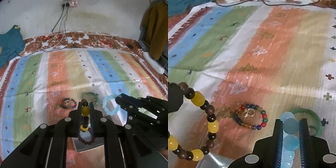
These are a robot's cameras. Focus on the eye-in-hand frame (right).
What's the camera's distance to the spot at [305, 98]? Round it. Maybe 33cm.
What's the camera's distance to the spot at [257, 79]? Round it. Maybe 39cm.
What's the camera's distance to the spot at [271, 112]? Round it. Maybe 33cm.
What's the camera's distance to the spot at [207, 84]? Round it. Maybe 40cm.
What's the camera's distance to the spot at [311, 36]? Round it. Maybe 47cm.
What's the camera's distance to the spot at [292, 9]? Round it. Maybe 60cm.
